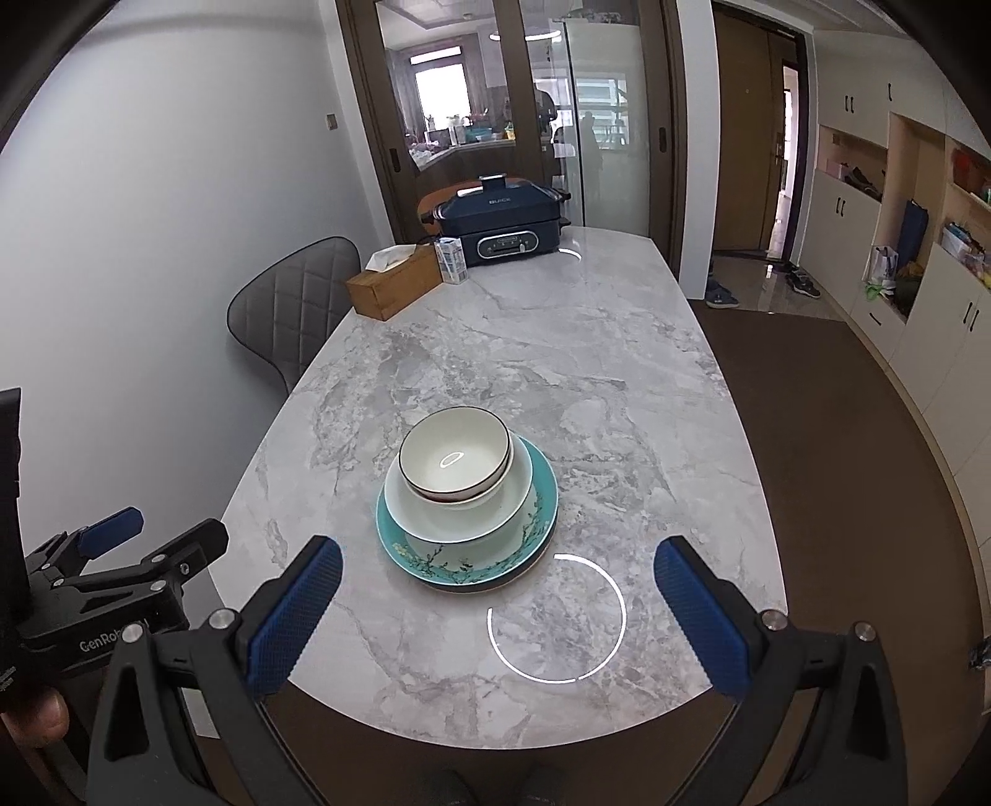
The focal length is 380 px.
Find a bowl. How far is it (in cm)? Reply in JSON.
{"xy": [456, 454], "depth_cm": 38.6}
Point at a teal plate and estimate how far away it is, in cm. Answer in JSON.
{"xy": [452, 566], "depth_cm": 37.9}
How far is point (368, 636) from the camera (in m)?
0.354
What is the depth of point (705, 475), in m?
0.428
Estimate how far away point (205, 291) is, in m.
0.797
